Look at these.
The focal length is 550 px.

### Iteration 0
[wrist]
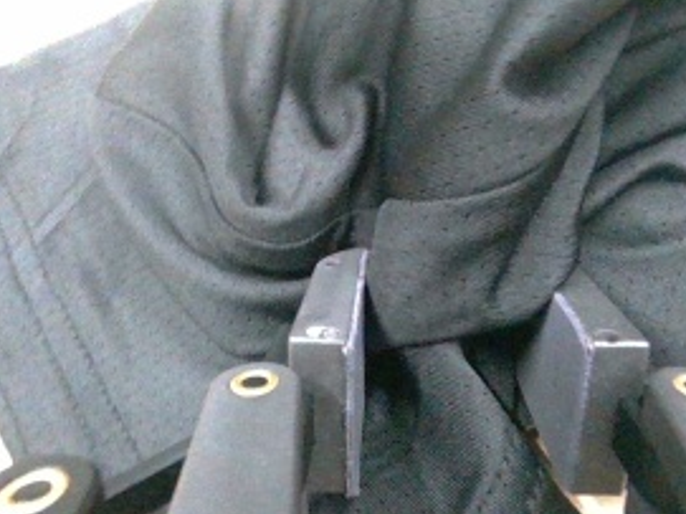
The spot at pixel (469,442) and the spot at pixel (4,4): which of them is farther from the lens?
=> spot at pixel (4,4)
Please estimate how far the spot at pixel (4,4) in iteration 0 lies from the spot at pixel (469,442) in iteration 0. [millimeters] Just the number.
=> 190
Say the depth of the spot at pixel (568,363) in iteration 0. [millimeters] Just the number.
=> 74

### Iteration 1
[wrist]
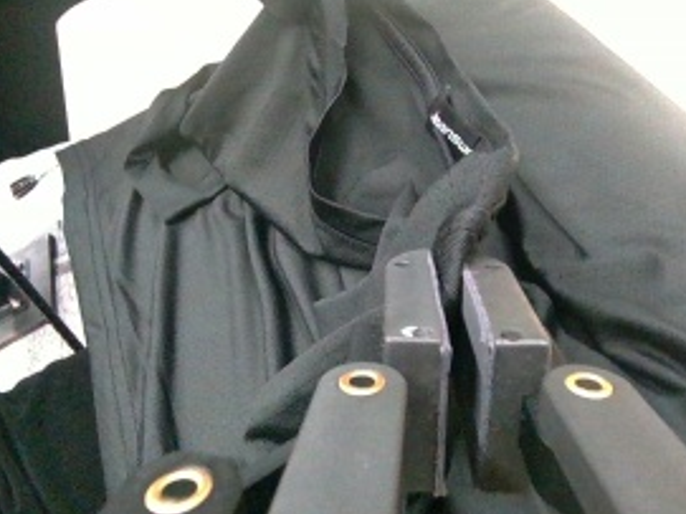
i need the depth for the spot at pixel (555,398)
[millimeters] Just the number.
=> 65

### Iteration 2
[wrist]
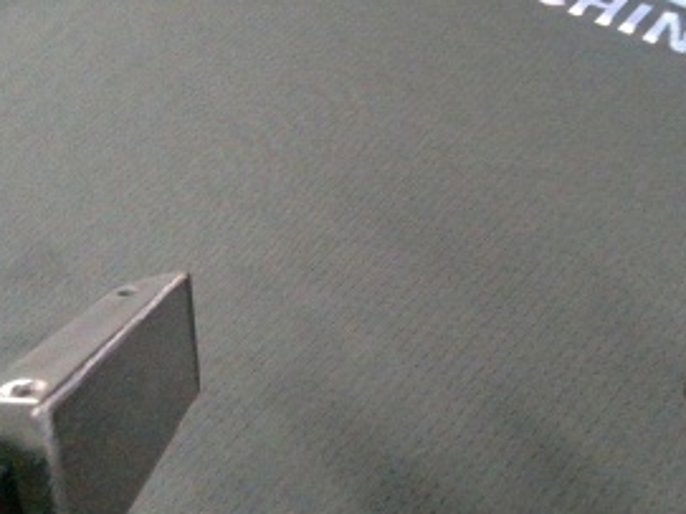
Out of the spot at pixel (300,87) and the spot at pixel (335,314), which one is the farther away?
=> spot at pixel (300,87)
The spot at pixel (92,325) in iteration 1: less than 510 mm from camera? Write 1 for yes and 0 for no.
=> 1
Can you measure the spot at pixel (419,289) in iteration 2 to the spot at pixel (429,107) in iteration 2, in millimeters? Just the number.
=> 67
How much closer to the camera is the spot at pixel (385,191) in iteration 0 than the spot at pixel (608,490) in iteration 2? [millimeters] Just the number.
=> 34
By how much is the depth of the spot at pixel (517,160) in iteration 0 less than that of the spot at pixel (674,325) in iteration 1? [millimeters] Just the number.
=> 90
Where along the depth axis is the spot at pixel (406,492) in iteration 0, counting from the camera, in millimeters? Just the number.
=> 86
